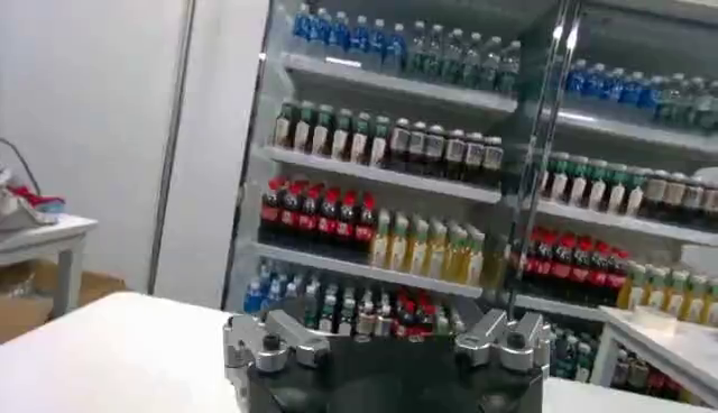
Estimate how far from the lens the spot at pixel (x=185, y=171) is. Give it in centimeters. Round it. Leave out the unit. 200
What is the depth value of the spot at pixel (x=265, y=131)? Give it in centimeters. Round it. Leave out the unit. 137
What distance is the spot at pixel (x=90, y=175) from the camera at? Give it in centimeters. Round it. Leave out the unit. 202
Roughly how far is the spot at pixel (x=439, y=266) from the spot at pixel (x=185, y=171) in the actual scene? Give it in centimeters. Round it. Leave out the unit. 145
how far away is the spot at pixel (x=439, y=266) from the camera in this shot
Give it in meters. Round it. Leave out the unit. 1.39
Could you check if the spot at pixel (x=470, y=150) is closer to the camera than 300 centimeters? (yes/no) Yes.
